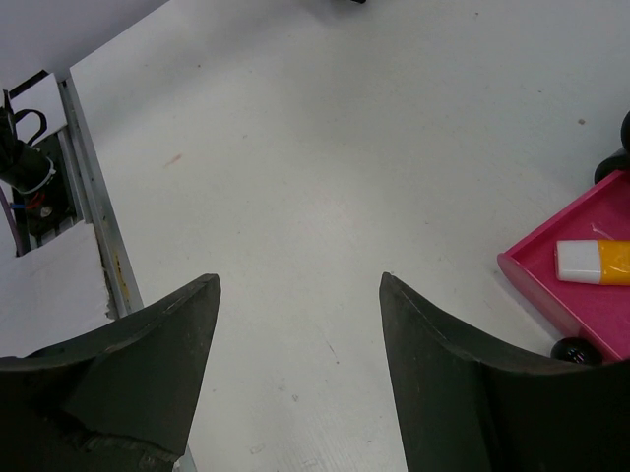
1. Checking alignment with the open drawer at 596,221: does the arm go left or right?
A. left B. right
B.
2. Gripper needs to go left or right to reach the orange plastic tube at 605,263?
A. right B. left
A.
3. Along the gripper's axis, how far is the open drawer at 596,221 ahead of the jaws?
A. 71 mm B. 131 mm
B.
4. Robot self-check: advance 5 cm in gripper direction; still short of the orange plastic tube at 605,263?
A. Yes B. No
A.
